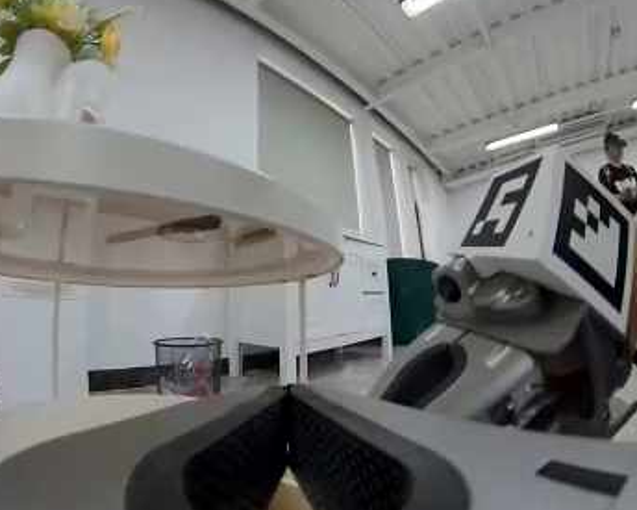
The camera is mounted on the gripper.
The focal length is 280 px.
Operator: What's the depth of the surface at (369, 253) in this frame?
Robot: Roughly 1.83 m.
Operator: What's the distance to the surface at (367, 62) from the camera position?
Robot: Roughly 2.80 m.
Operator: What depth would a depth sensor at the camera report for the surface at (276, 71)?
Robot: Roughly 2.33 m.
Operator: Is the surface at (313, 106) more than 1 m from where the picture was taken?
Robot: Yep.
